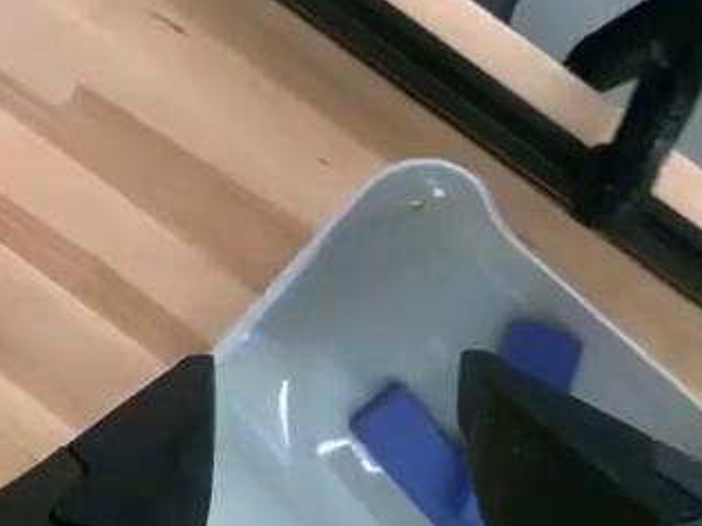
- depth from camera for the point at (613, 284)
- about 11.7 inches
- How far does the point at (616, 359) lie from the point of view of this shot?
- about 10.4 inches
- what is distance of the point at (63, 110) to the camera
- about 11.1 inches
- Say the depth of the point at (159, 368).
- about 11.4 inches
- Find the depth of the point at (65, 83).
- about 11.0 inches
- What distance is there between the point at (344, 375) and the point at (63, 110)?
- about 6.1 inches
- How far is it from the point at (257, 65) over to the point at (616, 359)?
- about 6.8 inches
